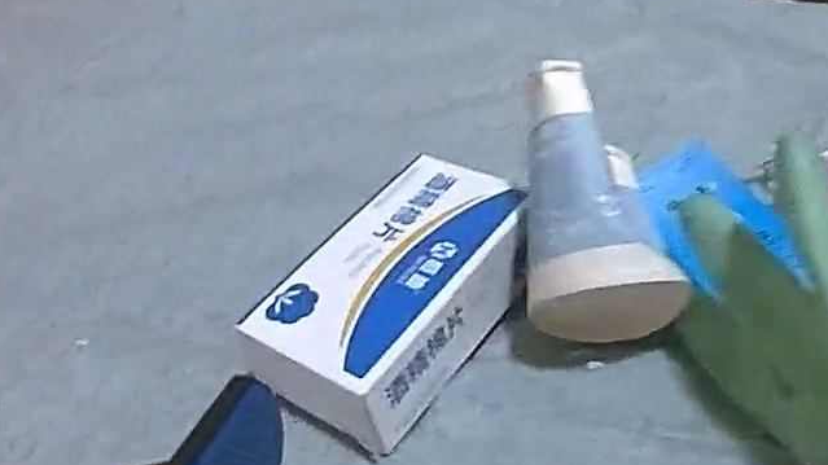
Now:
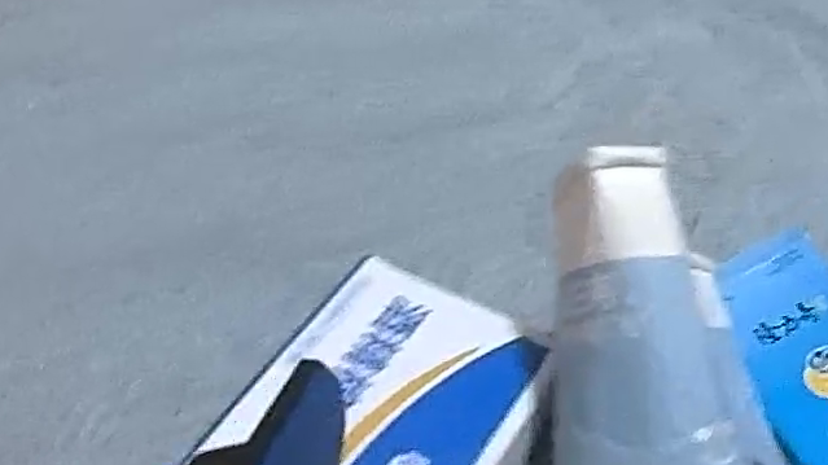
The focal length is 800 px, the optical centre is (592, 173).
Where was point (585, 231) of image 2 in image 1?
[533, 106]
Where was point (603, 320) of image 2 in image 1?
[542, 150]
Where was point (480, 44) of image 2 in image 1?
[491, 55]
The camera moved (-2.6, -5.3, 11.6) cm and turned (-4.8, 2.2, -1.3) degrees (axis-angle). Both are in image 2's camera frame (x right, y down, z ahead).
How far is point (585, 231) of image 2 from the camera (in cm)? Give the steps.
Same point in image 1: (533, 106)
Lens distortion: small
With the camera's turn undone = (533, 106) rotated by (4.8, -2.2, 1.3) degrees = (504, 36)
Disparity in y = 36 − 231 = -195 px
Pixels from centre = 36 − 173 = -137 px
Depth = (focal length × move down − pixels from centre × move ahead) ÷ disparity = (800 × (-5.3) − (-137) × 11.6) ÷ (-195) = (-4240 − (-1589.2)) ÷ (-195) = -2650.8 ÷ (-195) = 13.6 cm
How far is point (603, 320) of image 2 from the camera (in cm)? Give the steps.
Same point in image 1: (542, 150)
Lens distortion: small
With the camera's turn undone = (542, 150) rotated by (4.8, -2.2, 1.3) degrees = (512, 81)
Disparity in y = 81 − 320 = -239 px
Pixels from centre = 81 − 173 = -92 px
Depth = (focal length × move down − pixels from centre × move ahead) ÷ disparity = (800 × (-5.3) − (-92) × 11.6) ÷ (-239) = (-4240 − (-1067.2)) ÷ (-239) = -3172.8 ÷ (-239) = 13.3 cm
